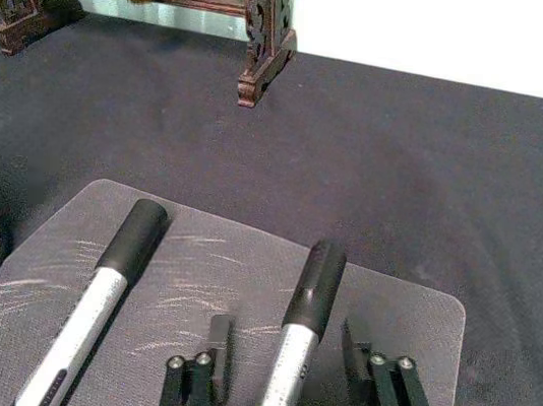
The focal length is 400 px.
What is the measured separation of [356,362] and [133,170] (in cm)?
19.2

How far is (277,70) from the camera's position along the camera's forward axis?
34.2 cm

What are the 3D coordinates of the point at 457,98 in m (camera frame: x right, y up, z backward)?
(0.147, 0.083, -0.316)

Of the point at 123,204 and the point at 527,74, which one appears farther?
the point at 527,74

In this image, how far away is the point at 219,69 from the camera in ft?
1.16

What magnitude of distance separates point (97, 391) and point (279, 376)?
78mm

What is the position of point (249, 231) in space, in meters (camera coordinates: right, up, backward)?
(-0.012, -0.016, -0.227)

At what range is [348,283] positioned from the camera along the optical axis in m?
0.20

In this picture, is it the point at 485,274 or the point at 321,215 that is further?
the point at 321,215

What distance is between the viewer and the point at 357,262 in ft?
0.69

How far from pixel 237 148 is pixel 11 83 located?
0.22 meters

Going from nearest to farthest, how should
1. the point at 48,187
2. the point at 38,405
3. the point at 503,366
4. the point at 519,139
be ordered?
1. the point at 38,405
2. the point at 503,366
3. the point at 48,187
4. the point at 519,139

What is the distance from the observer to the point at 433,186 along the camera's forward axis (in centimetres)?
24.9

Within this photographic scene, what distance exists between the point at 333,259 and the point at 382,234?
0.154ft

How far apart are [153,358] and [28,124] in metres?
0.22

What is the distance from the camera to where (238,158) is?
0.888ft

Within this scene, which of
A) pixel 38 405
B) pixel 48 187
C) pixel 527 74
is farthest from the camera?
pixel 527 74

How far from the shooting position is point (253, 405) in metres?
0.16

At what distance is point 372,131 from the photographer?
0.946 ft

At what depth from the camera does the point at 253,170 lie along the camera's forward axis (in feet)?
0.86

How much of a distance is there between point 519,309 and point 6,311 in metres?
0.25

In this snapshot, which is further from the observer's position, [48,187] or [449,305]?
[48,187]

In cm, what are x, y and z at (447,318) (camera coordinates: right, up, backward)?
(8.3, -5.4, -18.8)
